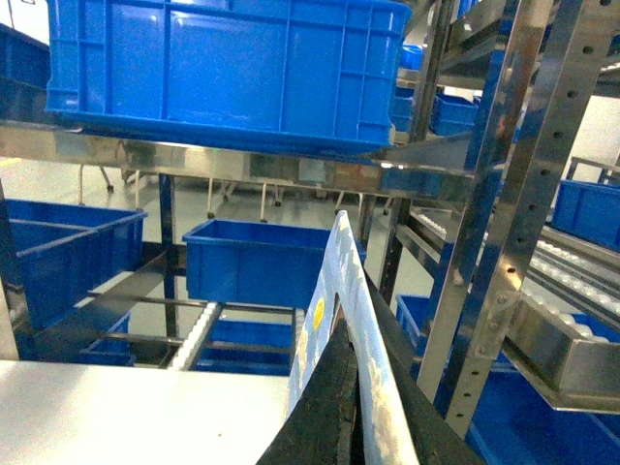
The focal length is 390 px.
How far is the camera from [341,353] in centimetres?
8.1

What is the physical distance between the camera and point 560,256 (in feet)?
3.41

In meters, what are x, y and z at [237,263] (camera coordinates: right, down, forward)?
(-0.208, 0.057, 1.002)

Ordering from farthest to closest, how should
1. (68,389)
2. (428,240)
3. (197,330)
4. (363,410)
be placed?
1. (428,240)
2. (197,330)
3. (68,389)
4. (363,410)

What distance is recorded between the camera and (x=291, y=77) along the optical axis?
45.5 centimetres

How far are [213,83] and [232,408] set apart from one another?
1.403ft

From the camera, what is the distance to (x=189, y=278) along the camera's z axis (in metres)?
1.01

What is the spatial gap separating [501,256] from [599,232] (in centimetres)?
83.7

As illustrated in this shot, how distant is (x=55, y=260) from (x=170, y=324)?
2.010ft

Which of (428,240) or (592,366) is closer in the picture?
(592,366)

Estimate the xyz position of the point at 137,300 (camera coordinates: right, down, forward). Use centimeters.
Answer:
(-49.8, 16.5, 106.0)

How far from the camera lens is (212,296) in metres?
1.02

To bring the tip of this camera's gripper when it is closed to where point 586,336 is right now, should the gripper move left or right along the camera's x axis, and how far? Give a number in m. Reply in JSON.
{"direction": "right", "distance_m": 0.328}

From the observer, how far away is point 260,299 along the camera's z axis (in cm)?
103.0

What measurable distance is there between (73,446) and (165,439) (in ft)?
0.35

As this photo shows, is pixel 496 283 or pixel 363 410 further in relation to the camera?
pixel 496 283

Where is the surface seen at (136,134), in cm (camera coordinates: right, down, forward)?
(-23.1, -13.5, 48.8)

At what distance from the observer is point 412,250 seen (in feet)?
3.48

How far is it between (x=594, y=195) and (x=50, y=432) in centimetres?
142.5

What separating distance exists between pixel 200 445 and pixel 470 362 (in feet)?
1.43

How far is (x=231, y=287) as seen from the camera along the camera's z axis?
1.02 m

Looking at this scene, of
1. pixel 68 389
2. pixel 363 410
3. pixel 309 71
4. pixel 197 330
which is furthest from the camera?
pixel 197 330

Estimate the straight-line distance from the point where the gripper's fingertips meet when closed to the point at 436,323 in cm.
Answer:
51.7

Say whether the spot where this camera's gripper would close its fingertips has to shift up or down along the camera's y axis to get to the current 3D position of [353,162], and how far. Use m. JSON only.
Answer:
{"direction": "up", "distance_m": 0.120}

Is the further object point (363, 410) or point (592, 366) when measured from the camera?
point (592, 366)

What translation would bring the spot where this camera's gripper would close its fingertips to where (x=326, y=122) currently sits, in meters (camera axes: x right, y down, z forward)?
(0.001, -0.166, 0.365)

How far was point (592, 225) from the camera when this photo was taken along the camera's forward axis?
1.19 meters
